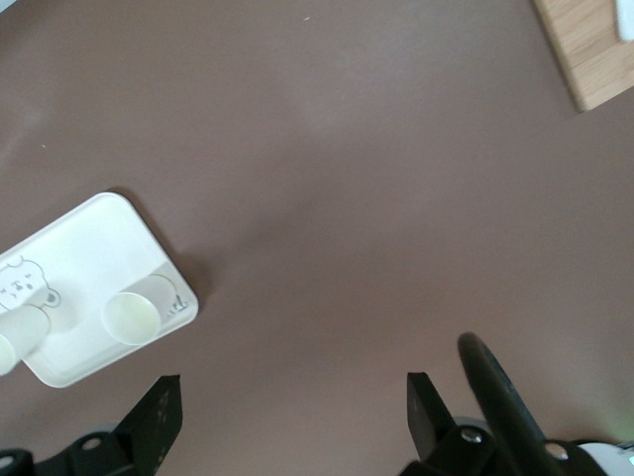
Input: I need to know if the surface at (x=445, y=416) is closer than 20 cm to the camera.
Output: yes
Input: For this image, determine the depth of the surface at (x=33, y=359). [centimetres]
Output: 60.9
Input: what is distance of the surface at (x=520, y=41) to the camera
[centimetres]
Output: 44.8
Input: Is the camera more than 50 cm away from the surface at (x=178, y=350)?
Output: yes
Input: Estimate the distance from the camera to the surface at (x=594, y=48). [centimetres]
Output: 43.5
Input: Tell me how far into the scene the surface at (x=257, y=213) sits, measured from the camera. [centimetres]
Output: 52.5
